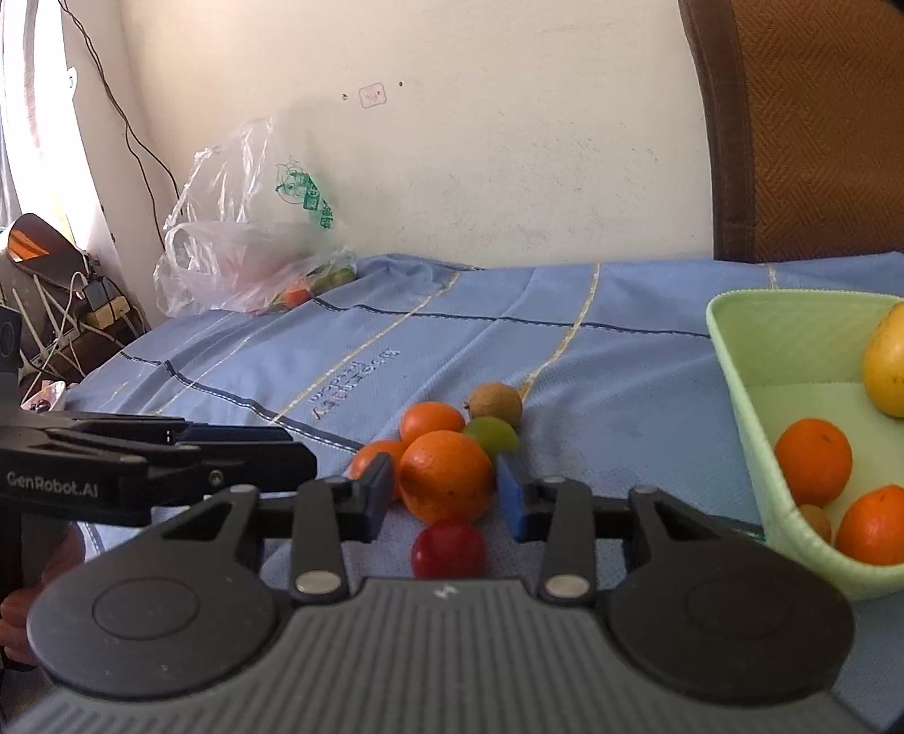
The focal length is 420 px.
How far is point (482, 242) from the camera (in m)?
0.421
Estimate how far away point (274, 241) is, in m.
0.439
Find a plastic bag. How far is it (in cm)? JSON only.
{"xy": [252, 238], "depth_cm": 42.0}
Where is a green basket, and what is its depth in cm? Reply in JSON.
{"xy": [789, 350], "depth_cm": 17.3}
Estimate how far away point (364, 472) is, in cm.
11.6
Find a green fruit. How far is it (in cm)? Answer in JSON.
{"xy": [494, 434], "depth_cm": 18.1}
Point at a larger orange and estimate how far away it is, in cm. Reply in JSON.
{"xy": [444, 470], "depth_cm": 14.0}
